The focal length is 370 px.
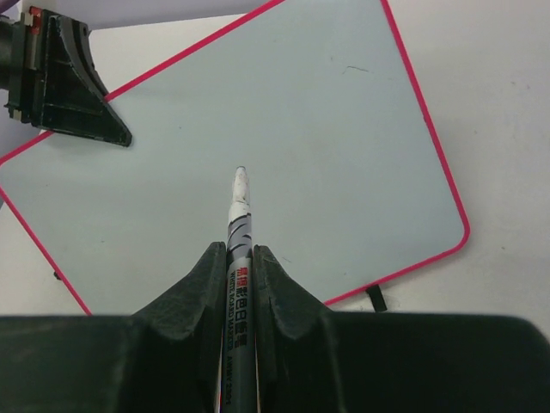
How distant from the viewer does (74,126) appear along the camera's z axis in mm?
336

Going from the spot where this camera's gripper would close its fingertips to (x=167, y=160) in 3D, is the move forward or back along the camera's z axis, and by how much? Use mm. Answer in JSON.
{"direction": "forward", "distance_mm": 219}

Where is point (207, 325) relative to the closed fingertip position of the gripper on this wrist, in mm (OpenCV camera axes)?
(1, 6, -75)

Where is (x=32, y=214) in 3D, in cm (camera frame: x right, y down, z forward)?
(-25.8, 0.9, 37.5)

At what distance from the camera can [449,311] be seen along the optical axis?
399 mm

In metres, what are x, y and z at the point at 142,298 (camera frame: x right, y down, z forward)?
(-0.148, 0.103, 0.405)

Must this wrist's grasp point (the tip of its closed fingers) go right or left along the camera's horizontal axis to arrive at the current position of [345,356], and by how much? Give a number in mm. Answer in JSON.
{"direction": "right", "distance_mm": 20}

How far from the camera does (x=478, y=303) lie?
39.5cm

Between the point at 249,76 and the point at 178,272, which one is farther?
the point at 178,272

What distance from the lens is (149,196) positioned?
37.6cm

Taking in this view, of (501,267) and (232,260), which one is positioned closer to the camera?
(232,260)

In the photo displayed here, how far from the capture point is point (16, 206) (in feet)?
1.221

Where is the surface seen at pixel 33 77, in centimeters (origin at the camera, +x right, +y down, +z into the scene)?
(-20.9, -11.2, 30.5)

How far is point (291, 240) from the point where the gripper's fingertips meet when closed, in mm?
260

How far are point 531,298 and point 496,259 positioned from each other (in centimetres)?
4.7

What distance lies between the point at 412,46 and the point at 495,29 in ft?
0.335

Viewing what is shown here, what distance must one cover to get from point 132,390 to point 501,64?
0.586 metres

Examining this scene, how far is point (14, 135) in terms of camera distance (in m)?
0.748

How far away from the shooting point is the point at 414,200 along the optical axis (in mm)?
383

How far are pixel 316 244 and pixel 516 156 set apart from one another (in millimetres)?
254

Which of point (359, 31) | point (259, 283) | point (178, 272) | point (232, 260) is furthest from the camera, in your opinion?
point (178, 272)

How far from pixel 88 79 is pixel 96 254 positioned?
0.593 ft

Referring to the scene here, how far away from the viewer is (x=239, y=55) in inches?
13.63

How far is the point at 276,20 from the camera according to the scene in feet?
1.118

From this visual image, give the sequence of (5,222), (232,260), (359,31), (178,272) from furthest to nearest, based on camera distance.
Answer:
(5,222) > (178,272) > (359,31) > (232,260)

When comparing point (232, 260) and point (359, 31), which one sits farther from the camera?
point (359, 31)

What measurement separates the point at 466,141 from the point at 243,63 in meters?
0.292
